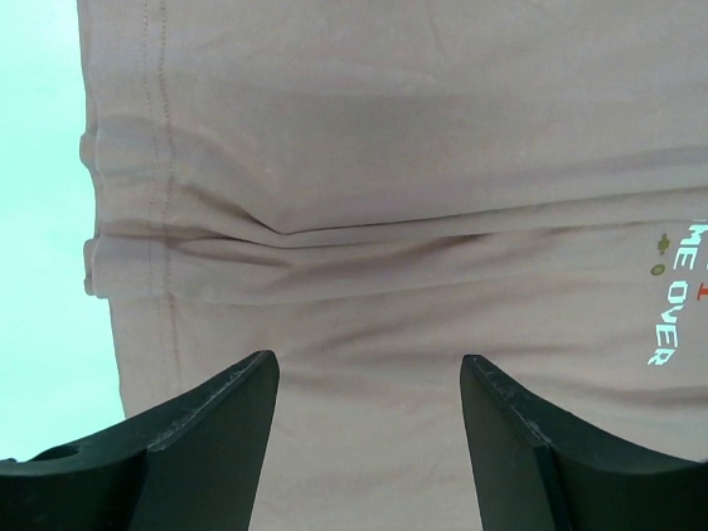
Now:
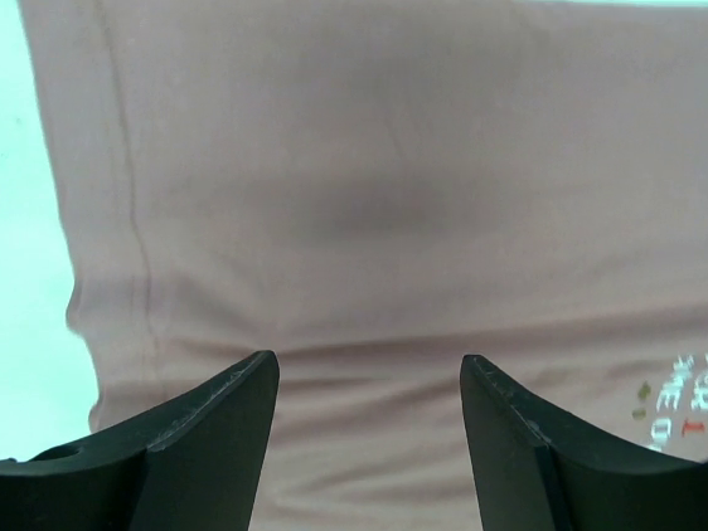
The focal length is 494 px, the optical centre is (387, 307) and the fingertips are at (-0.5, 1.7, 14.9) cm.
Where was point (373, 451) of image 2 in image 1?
[385, 306]
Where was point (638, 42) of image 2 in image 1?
out of view
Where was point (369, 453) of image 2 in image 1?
[381, 309]
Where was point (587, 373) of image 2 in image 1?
[605, 225]
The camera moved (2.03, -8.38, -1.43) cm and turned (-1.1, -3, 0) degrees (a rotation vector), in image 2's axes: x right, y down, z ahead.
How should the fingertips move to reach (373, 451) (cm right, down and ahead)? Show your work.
Match in image 1: (385, 306)
Lens distortion: small
With the camera's turn undone = (385, 306) rotated by (1.1, 3, 0) degrees = (411, 297)
Disparity in y = 297 - 451 = -154 px
Pixels from centre = 297 - 307 = -10 px
Depth = (focal length * move down - pixels from centre * move ahead) / disparity = (494 * (-8.38) - (-10) * (-1.43)) / (-154) = (-4139.72 - 14.3) / (-154) = -4154.02 / (-154) = 27.0 cm
Right of the camera = (x - centre x) * depth / focal length = (373 - 387) * 27.0 / 494 = -0.8 cm
Down from the camera = (y - centre y) * depth / focal length = (451 - 307) * 27.0 / 494 = 7.9 cm
Offset = (right, down, depth) - fingertips = (-0.8, 7.9, 27.0) - (-0.5, 1.7, 14.9) = (-0.3, 6.2, 12.1) cm
Between the fingers? no
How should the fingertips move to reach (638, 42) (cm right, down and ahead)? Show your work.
Match in image 1: out of view, so can't triangulate
Depth ≈ 19.4 cm
Right of the camera ≈ 10.0 cm
Down from the camera ≈ -10.6 cm
Offset = (right, down, depth) - fingertips = (10.0, -10.6, 19.4) - (-0.5, 1.7, 14.9) = (10.5, -12.3, 4.5) cm
Between the fingers? no
